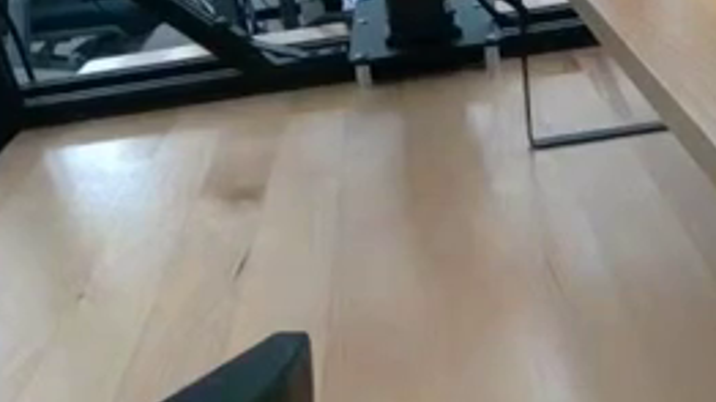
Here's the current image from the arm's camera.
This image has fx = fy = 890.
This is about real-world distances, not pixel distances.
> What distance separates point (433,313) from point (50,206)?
31.5 centimeters
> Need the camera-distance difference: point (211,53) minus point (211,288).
31.1 centimeters
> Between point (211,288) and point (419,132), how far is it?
20.8 centimeters
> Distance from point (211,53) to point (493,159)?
32.9 centimeters
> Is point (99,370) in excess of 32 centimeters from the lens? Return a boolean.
true
